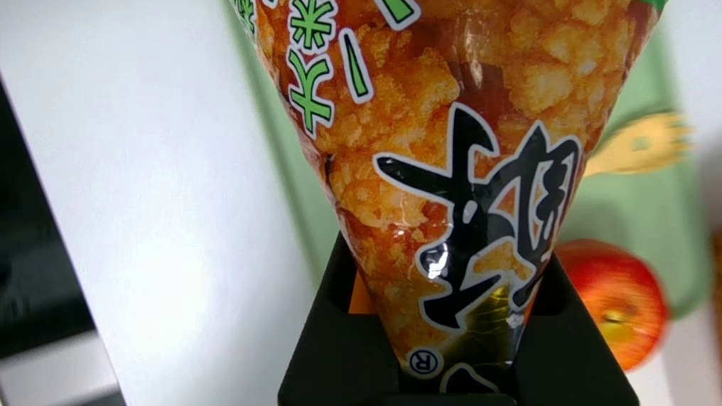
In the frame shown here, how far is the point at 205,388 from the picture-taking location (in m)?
0.314

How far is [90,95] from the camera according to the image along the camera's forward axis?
0.974 ft

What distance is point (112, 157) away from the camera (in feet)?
0.987

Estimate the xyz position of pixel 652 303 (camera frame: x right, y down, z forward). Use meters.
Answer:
(0.172, 0.060, 0.262)

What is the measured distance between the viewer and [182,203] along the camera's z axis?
12.08 inches

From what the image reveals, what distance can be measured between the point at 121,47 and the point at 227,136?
0.276 feet

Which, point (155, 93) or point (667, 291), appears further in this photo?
point (667, 291)

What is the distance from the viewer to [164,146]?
0.996 ft

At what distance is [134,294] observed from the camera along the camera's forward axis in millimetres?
308

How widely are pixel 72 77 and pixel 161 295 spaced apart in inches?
5.78

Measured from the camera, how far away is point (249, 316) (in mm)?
314

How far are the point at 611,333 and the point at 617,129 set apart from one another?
148 millimetres

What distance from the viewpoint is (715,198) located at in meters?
0.336

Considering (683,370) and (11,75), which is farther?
(683,370)

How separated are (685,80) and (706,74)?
19 mm

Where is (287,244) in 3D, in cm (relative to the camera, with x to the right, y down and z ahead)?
(-4.8, 2.7, 31.3)

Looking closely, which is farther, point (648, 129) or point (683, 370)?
point (683, 370)
